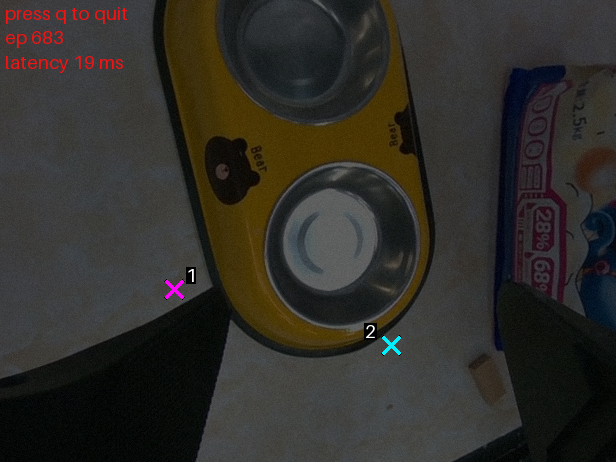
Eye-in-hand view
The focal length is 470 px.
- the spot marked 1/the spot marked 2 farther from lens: spot marked 2
